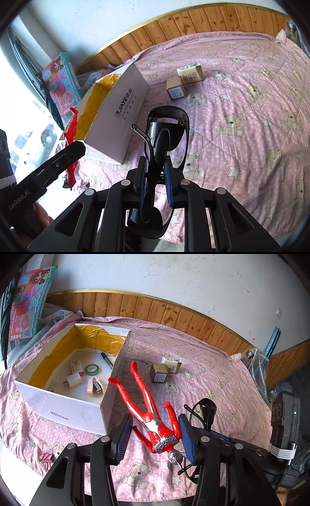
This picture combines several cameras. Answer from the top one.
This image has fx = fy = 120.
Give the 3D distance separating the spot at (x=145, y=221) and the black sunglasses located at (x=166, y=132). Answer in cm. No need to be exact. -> 8 centimeters
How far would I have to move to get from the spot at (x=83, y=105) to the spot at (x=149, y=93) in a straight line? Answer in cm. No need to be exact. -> 27 centimeters
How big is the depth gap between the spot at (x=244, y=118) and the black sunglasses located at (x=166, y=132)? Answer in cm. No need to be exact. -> 9 centimeters
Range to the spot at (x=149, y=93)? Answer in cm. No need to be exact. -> 42 centimeters
